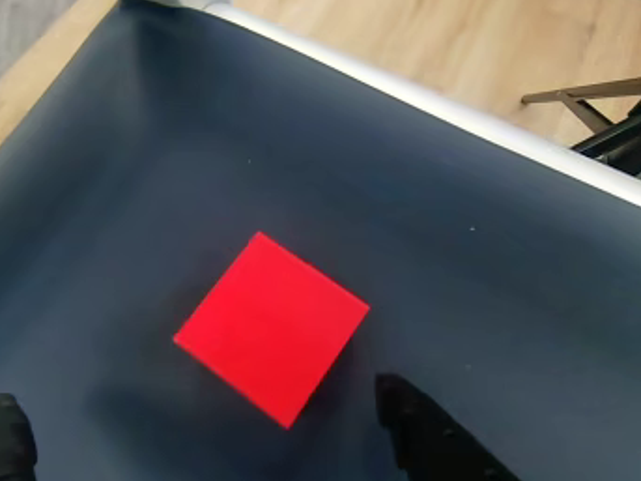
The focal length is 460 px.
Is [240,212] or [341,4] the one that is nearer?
[240,212]

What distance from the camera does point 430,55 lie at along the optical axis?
1.06 metres

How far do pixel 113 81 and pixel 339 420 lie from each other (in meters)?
0.12

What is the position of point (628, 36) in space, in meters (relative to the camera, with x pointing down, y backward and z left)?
(-0.474, -1.115, -0.716)

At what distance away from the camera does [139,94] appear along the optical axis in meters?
0.14

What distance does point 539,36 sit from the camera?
110.0 centimetres

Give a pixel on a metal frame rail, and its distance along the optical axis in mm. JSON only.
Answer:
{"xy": [492, 130], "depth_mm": 146}

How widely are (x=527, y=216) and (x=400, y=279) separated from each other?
42mm

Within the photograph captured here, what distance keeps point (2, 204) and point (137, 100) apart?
5.1cm

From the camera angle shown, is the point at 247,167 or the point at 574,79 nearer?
the point at 247,167

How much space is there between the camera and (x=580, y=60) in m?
1.08

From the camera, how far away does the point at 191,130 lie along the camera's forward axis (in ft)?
0.46

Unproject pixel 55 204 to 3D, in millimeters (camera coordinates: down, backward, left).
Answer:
(-10, -131, 78)

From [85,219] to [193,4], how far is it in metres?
0.08

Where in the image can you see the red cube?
(271, 326)

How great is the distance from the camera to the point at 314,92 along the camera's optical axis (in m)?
0.15

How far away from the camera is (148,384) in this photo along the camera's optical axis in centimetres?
11.6

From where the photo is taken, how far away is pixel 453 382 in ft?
0.39

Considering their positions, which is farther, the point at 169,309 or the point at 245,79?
the point at 245,79
